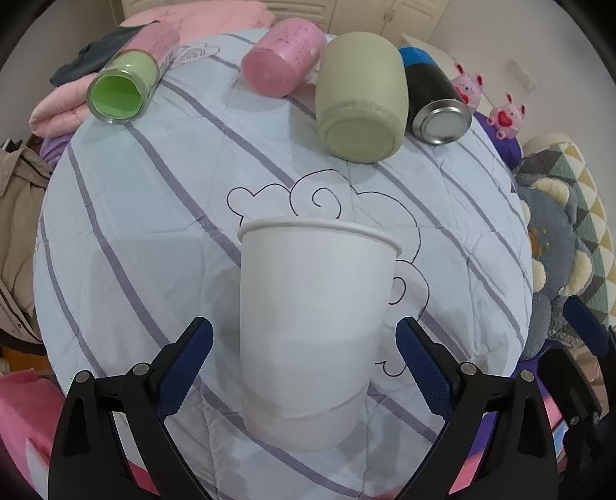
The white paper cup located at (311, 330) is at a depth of 7.9 centimetres.
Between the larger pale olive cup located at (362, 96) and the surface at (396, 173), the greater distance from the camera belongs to the surface at (396, 173).
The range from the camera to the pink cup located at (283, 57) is 14.2 centimetres.
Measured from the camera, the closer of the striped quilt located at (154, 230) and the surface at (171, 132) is the striped quilt located at (154, 230).
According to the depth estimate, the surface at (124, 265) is 12.5 centimetres from the camera.
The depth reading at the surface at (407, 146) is 19.1 centimetres.
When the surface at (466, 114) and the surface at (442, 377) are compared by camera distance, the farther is the surface at (466, 114).
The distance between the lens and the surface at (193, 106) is 17.3 centimetres.
